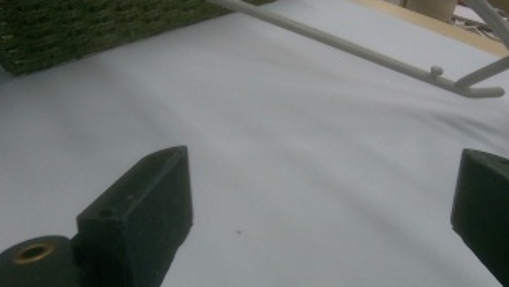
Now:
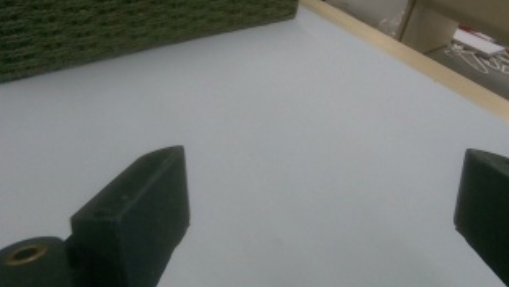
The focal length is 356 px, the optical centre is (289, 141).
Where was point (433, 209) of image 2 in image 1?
[460, 146]
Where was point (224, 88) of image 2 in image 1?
[240, 60]
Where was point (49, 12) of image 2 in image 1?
[67, 0]
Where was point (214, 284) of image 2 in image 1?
[258, 224]
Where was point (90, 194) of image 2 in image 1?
[128, 159]
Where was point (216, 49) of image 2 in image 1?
[227, 27]
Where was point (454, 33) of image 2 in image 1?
[454, 9]
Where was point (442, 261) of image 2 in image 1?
hidden
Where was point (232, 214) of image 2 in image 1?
[265, 164]
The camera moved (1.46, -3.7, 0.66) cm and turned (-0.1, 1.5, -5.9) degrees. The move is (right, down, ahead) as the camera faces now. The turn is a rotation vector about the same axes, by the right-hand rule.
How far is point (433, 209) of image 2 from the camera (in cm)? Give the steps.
Match in image 1: (460, 146)
Lens distortion: small
With the camera's turn undone = (460, 146) rotated by (0.1, -1.5, 5.9) degrees = (447, 162)
Shift in y = 162 - 209 = -47 px
Pixels from centre = 162 - 141 = 21 px
Depth = (focal length * move down - pixels from centre * move ahead) / shift = (356 * (-3.7) - 21 * 0.66) / (-47) = (-1317.2 - 13.86) / (-47) = -1331.06 / (-47) = 28.3 cm
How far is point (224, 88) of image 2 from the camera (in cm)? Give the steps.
Match in image 1: (240, 60)
Lens distortion: small
With the camera's turn undone = (240, 60) rotated by (0.1, -1.5, 5.9) degrees = (239, 54)
Shift in y = 54 - 88 = -34 px
Pixels from centre = 54 - 141 = -87 px
Depth = (focal length * move down - pixels from centre * move ahead) / shift = (356 * (-3.7) - (-87) * 0.66) / (-34) = (-1317.2 - (-57.42)) / (-34) = -1259.78 / (-34) = 37.1 cm
